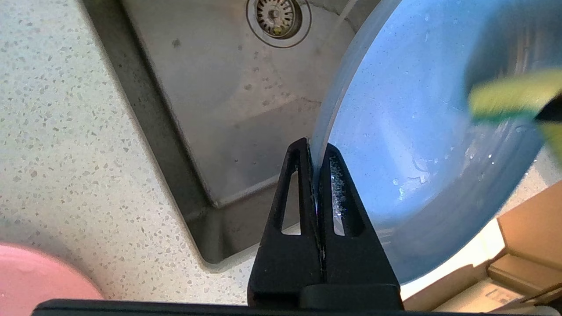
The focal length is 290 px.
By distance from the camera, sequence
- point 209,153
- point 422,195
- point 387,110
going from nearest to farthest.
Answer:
1. point 387,110
2. point 422,195
3. point 209,153

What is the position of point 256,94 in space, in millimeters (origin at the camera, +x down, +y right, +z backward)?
(-118, -43, -497)

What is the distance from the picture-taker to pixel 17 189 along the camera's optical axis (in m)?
0.227

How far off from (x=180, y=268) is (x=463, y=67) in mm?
276

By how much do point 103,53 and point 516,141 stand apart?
0.331 meters

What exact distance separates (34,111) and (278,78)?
35.8cm

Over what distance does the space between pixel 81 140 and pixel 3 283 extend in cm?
12.7

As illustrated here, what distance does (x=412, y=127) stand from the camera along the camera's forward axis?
0.572 feet

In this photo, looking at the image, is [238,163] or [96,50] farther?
[238,163]

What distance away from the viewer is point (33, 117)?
0.228 m

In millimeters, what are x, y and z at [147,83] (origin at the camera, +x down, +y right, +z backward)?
(-119, -204, -430)

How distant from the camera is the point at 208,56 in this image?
474 millimetres

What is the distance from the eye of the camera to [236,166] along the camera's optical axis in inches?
19.12

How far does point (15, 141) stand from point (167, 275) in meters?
0.167

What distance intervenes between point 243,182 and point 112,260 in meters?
0.257

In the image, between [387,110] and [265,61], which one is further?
[265,61]

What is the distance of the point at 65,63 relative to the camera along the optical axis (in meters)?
0.233

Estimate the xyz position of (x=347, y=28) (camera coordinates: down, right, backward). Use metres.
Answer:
(-0.258, 0.127, -0.548)

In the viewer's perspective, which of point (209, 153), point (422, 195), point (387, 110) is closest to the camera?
point (387, 110)

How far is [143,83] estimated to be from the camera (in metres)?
0.420

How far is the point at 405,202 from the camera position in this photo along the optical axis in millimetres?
202

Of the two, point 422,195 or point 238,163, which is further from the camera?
point 238,163

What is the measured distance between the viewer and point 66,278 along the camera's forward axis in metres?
0.237
